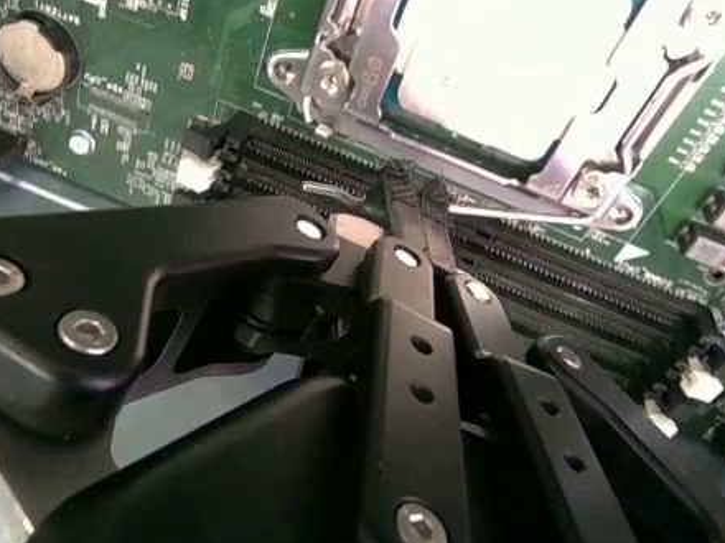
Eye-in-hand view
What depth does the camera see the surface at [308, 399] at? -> 83 millimeters
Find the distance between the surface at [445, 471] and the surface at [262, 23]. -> 124 millimeters
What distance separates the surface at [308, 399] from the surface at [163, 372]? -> 25 millimeters
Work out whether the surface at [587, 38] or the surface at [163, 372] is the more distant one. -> the surface at [587, 38]
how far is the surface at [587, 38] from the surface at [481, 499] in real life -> 102 millimeters
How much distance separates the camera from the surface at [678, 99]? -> 146 millimeters
